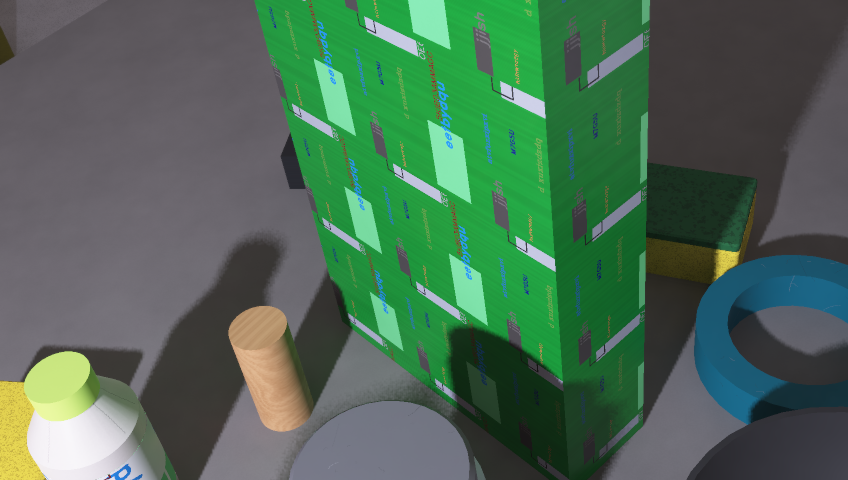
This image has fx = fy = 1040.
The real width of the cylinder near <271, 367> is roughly 30 millimetres.
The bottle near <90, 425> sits 471 millimetres from the camera.
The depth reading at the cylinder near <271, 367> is 532 millimetres.
